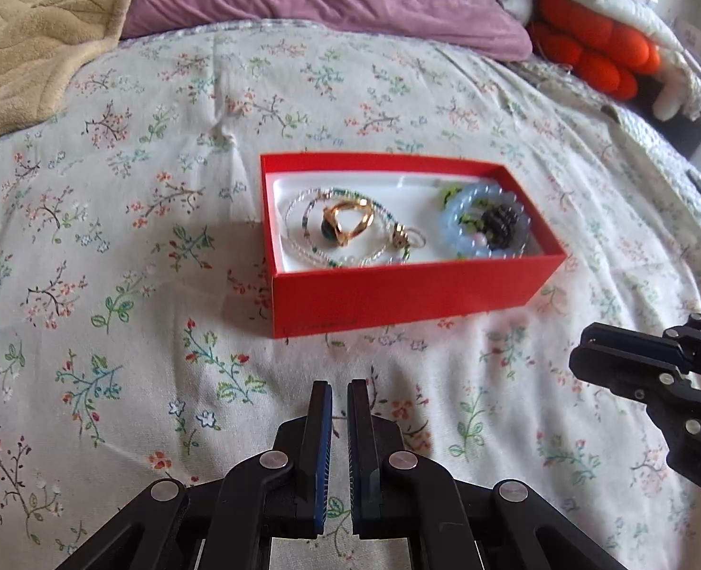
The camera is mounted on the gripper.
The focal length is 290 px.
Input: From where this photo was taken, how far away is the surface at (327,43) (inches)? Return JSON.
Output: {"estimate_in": 14.4}
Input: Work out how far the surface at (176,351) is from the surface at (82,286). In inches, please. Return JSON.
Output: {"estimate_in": 3.5}
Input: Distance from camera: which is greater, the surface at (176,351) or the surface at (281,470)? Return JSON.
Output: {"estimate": "surface at (176,351)"}
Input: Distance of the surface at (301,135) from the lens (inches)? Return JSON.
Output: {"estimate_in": 11.7}
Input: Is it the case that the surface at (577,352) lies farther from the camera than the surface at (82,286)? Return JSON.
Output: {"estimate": false}
